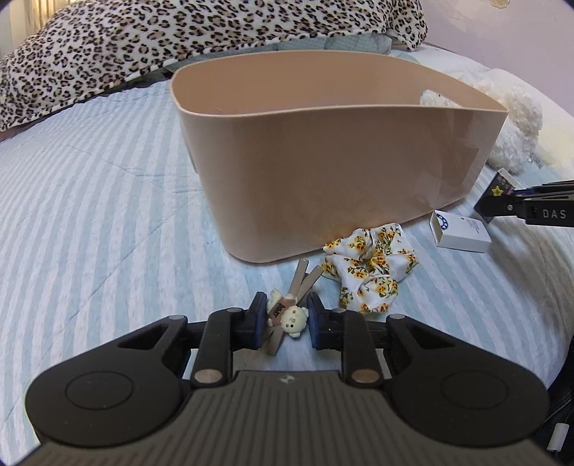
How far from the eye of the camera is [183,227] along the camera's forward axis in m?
0.207

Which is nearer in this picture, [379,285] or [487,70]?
[379,285]

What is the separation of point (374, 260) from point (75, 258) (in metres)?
0.237

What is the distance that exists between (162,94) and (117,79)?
0.169 m

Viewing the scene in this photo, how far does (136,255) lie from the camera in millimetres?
183

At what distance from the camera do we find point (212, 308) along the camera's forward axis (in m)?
0.160

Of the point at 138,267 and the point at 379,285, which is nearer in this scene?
the point at 379,285

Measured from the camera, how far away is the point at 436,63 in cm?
60.6

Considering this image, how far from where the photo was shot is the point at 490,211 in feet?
0.588

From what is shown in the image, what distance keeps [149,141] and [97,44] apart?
0.420 metres

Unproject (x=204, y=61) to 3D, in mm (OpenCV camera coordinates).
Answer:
(-84, -174, 222)

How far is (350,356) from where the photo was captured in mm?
68

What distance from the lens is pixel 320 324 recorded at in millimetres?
99

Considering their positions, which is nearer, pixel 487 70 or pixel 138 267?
pixel 138 267

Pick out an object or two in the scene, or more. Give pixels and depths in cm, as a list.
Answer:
- tan plastic bin (323,172): 13.3 cm
- small cream bear charm (292,317): 13.4 cm
- white box (461,233): 19.2 cm
- striped bedsheet (90,201): 22.4 cm
- floral scrunchie (370,272): 16.8 cm

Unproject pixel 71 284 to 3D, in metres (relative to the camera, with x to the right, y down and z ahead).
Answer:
(-0.171, 0.040, 0.158)

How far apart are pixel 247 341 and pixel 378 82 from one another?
0.350m

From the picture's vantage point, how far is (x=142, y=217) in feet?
0.696
